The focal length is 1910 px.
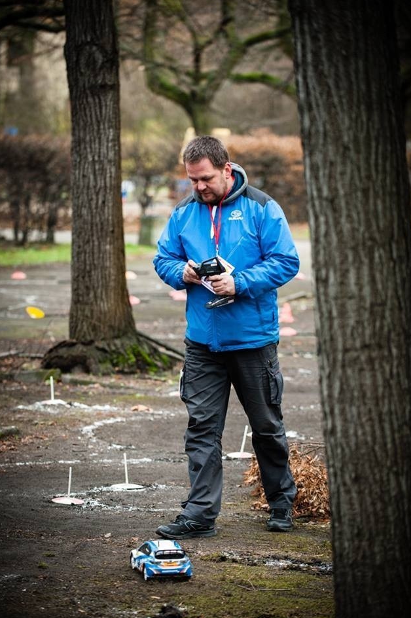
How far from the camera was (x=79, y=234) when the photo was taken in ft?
68.1

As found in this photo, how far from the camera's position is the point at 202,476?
10.6 metres

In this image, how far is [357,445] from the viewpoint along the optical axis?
22.1 feet

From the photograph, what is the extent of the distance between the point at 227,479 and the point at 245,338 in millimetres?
3276

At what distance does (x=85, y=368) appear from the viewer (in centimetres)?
2060

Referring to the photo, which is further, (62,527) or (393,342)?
(62,527)

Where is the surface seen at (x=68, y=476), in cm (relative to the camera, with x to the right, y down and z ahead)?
(-94, 115, 1310)

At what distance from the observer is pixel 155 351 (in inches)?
852

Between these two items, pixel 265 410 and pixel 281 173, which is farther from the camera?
pixel 281 173

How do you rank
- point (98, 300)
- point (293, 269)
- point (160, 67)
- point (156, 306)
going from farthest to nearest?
point (160, 67) → point (156, 306) → point (98, 300) → point (293, 269)

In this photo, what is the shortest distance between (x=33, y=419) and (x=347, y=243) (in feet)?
33.4

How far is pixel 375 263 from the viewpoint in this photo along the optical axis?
6525 mm

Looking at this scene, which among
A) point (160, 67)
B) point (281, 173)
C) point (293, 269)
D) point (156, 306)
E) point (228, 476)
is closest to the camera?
point (293, 269)

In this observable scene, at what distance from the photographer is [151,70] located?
1842 inches

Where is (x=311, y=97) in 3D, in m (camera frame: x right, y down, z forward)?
(0.36, -0.73, 6.54)

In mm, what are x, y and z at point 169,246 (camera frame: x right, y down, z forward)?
(-207, -357, 10873)

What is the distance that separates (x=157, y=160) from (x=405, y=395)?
51.0m

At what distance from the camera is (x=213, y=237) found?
10.5 m

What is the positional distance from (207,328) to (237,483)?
3022mm

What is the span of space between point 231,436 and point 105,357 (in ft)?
16.4

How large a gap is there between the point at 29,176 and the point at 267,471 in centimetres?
3745

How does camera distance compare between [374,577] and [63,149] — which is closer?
[374,577]

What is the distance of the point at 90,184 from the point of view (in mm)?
20707
